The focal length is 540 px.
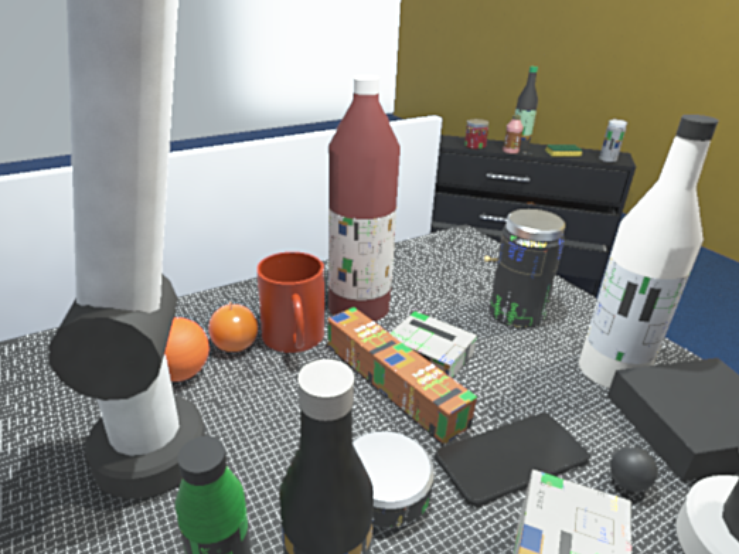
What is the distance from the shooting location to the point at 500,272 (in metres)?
0.721

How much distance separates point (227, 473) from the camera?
353 mm

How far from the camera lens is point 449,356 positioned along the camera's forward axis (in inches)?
24.98

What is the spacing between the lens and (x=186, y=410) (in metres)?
0.530

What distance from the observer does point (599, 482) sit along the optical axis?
523 mm

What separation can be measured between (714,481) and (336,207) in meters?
0.467

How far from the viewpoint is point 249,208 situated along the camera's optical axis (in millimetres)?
903

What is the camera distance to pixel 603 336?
24.54 inches

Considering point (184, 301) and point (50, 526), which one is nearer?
point (50, 526)

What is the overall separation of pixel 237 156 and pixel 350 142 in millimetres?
302

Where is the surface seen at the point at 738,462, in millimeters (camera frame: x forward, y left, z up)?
(533, -352, -178)

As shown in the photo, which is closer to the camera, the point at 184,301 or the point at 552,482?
the point at 552,482

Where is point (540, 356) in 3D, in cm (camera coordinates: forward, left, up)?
(68.8, -21.4, -10.0)

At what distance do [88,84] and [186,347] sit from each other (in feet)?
1.078

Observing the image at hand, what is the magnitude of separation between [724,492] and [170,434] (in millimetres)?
493

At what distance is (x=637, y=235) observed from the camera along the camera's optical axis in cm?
56.0

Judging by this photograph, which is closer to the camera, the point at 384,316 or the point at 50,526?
the point at 50,526

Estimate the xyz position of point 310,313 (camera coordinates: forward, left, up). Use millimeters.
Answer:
(654, 73, -45)

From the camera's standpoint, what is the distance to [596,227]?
2.075 meters

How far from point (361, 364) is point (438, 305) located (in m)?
0.192

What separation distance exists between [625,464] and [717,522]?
77 mm
